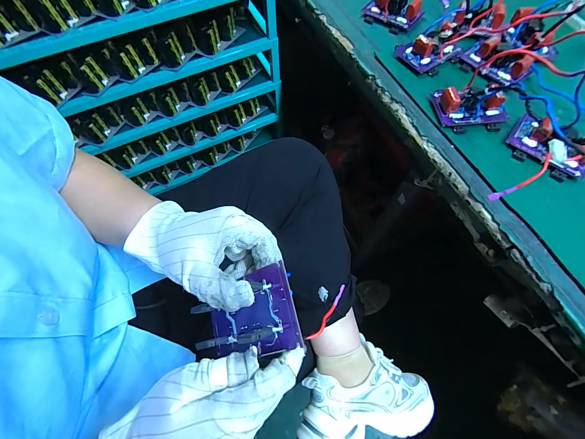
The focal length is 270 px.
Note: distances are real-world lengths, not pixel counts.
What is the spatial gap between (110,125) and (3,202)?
627 millimetres

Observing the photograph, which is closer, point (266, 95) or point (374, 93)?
point (374, 93)

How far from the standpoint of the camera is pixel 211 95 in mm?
754

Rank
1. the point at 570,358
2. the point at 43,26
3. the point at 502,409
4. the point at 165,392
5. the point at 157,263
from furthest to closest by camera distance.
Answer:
the point at 502,409 > the point at 43,26 > the point at 570,358 > the point at 157,263 > the point at 165,392

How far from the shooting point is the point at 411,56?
444 mm

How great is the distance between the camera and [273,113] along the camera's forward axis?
90.4 centimetres

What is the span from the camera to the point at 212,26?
614 millimetres

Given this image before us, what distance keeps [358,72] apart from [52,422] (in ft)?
1.84

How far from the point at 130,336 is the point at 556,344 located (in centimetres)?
53.0

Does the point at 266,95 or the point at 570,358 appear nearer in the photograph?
the point at 570,358

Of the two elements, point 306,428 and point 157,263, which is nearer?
point 157,263

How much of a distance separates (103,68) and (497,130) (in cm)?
76.8

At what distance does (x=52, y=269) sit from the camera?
0.22 meters

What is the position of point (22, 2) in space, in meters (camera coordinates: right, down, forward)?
(-0.464, -0.372, 0.470)

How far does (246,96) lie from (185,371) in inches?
29.40

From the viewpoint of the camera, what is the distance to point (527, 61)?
402 millimetres

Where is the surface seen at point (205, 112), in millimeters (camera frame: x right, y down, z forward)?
(-241, -297, 758)

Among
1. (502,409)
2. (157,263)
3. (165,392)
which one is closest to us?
(165,392)

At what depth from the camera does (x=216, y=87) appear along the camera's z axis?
2.529 ft

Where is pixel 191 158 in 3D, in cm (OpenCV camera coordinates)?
(-34.3, -20.8, 93.2)

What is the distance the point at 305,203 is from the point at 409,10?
39.1 cm

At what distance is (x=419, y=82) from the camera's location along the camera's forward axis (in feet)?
1.42

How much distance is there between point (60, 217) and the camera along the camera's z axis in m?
0.23
